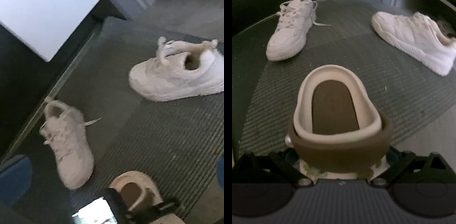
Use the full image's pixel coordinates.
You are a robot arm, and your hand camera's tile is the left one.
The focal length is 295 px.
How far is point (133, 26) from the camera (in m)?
1.01
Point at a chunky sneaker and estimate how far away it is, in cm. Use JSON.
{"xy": [182, 75], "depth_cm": 64.4}
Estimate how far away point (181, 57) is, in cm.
65.9
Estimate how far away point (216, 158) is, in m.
0.58
